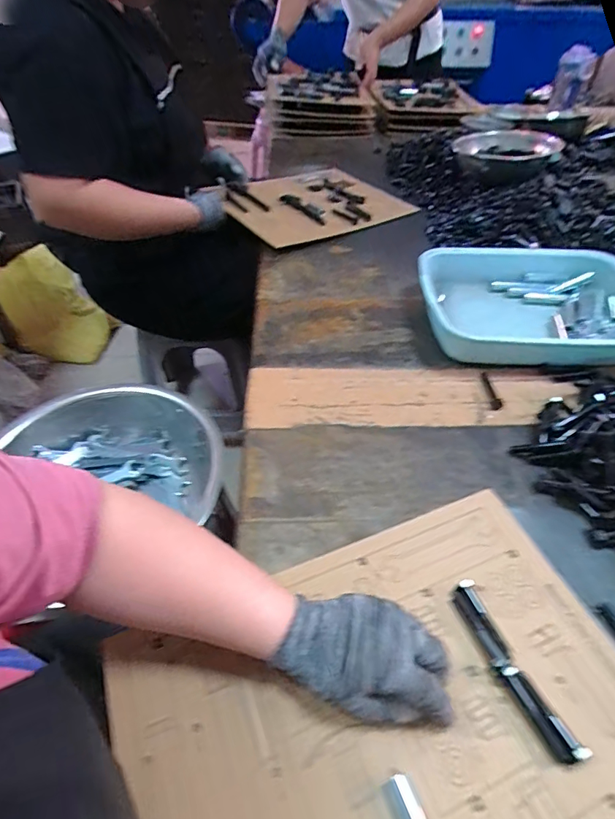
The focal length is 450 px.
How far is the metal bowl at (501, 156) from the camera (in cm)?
94.2
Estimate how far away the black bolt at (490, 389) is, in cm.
57.5
